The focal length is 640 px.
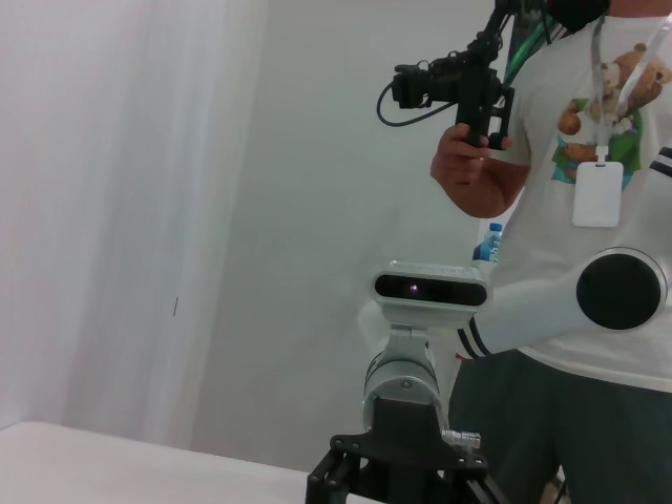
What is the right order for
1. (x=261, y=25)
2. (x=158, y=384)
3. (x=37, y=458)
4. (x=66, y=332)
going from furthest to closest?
(x=261, y=25)
(x=158, y=384)
(x=66, y=332)
(x=37, y=458)

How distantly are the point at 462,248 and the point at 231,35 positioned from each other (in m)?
0.821

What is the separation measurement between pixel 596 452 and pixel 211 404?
1060mm

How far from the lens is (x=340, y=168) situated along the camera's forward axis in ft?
5.650

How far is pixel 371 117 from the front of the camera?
1.724m

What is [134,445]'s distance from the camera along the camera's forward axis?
2.784ft

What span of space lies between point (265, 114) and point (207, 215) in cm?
39.5

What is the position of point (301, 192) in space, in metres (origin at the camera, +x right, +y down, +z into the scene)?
(-0.072, -0.167, 1.714)

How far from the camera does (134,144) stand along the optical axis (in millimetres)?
991

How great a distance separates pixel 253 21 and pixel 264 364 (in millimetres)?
870

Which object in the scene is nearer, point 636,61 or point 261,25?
point 636,61

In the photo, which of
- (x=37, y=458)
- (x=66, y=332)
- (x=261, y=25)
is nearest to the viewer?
(x=37, y=458)

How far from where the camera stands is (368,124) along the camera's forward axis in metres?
1.724

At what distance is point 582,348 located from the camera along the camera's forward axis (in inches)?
34.70

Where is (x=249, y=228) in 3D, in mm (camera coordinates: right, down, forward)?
(-212, -70, 1700)

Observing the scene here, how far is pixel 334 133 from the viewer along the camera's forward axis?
5.638 ft

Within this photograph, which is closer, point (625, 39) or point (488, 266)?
point (625, 39)

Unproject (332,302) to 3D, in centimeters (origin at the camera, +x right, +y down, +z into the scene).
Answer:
(0.9, 13.0, 172.4)

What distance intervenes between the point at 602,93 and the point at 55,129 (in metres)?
0.701

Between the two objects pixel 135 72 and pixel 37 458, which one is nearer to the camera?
pixel 37 458

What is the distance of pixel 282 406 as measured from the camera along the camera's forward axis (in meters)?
1.712

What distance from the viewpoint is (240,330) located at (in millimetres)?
1699

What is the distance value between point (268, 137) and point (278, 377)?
0.643 metres
